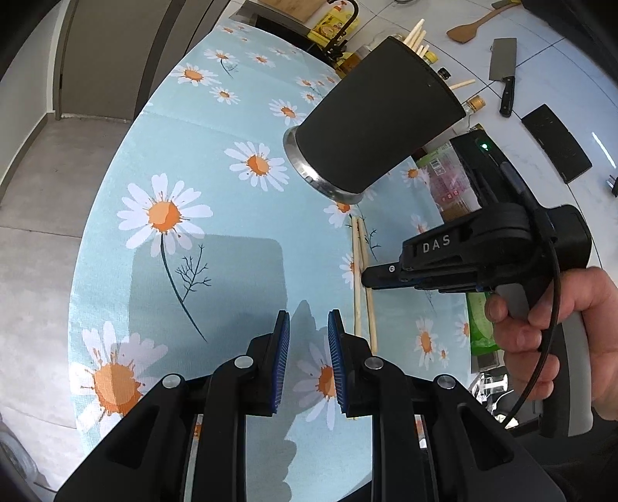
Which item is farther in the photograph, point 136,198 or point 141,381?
point 136,198

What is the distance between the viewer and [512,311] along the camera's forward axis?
0.102 meters

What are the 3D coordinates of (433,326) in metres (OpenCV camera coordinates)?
(0.158, 0.088, 0.270)

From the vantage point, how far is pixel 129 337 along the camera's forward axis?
90 millimetres

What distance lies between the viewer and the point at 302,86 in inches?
13.46

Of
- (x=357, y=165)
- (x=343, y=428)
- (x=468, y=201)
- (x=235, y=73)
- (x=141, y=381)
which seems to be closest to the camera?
(x=141, y=381)

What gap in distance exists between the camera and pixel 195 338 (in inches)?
4.47

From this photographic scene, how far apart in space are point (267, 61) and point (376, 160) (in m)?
0.325

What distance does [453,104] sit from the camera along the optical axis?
140 millimetres

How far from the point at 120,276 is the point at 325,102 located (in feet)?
0.726

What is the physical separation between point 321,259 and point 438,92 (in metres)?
0.171

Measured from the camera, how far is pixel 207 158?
0.165 metres

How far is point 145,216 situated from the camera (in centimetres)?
11.9

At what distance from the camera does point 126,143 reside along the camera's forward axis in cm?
12.2

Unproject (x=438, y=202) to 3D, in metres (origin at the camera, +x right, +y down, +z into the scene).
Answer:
(0.236, -0.104, 0.389)

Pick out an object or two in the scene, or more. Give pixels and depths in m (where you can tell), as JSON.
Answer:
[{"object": "cleaver", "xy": [502, 69]}, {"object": "flat black slab", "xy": [556, 142]}, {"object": "black utensil holder", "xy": [379, 119], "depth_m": 0.170}, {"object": "wooden spatula", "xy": [469, 28]}]

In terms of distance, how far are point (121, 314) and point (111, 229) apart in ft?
0.166

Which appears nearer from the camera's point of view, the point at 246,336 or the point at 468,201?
the point at 246,336
